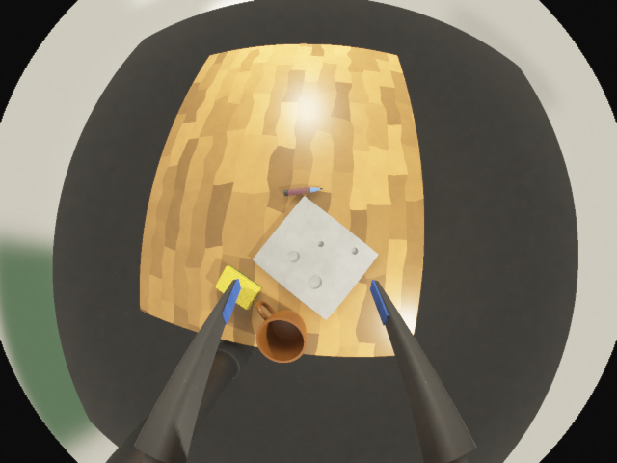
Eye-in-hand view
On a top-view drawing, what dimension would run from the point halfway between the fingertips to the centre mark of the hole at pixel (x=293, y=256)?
45 mm

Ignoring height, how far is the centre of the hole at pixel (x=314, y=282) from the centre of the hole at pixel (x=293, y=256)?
71 mm

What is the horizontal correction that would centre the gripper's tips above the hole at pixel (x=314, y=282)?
34 mm

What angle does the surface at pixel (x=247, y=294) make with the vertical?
89 deg

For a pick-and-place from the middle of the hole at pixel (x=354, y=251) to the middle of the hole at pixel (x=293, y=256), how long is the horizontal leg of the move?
131 mm

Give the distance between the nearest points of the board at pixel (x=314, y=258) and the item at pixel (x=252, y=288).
35 mm

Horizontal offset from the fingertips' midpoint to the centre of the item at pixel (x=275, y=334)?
148 mm

